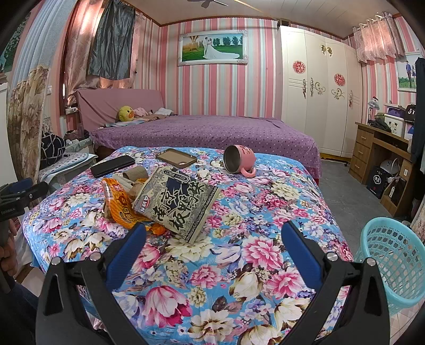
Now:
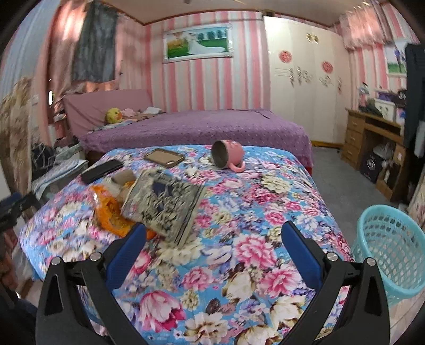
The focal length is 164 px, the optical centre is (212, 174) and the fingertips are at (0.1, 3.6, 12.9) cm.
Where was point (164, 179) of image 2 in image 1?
[179, 177]
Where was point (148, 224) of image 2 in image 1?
[160, 220]
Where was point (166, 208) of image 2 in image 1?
[179, 206]
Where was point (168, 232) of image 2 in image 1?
[179, 229]
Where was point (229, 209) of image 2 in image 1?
[239, 212]
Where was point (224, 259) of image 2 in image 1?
[233, 258]
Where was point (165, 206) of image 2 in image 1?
[179, 203]
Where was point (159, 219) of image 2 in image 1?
[172, 216]
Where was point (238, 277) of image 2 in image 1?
[245, 277]
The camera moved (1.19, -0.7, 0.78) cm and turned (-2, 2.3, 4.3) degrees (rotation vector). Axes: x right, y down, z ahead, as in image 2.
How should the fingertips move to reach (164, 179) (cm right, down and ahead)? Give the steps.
In image 1: (179, 177)
Lens distortion: small
Without the rotation = (179, 177) rotated by (2, -2.3, -4.3) degrees = (172, 174)
Disparity in x = 172 − 164 = 8 px, too small to triangulate
Estimated depth ≈ 24.1 cm
Right of the camera ≈ -7.4 cm
Down from the camera ≈ 0.7 cm
Offset = (right, down, depth) − fingertips = (-7.4, 0.7, 24.1) − (0.1, 3.6, 12.9) = (-7.5, -2.9, 11.2) cm
If I closed now, would that point be between the fingertips? no
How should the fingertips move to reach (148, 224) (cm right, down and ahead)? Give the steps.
In image 1: (160, 220)
Lens distortion: small
Without the rotation = (160, 220) rotated by (2, -2.3, -4.3) degrees = (157, 218)
Disparity in x = 157 − 148 = 9 px, too small to triangulate
Estimated depth ≈ 21.7 cm
Right of the camera ≈ -9.4 cm
Down from the camera ≈ 7.3 cm
Offset = (right, down, depth) − fingertips = (-9.4, 7.3, 21.7) − (0.1, 3.6, 12.9) = (-9.5, 3.7, 8.8) cm
If I closed now, would that point be between the fingertips? no
